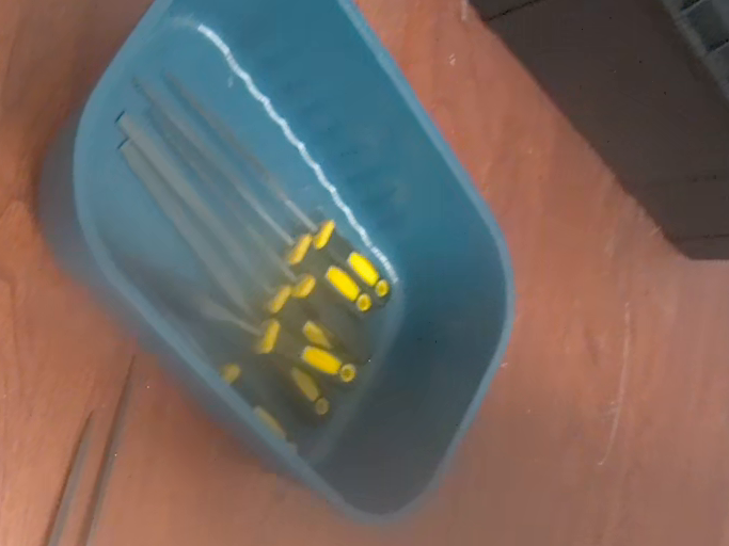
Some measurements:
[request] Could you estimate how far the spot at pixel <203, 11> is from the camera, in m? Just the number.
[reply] 0.344
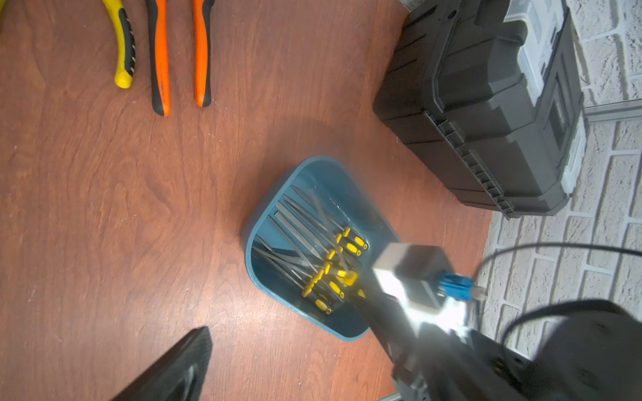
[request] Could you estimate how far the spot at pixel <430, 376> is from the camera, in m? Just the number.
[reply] 0.085
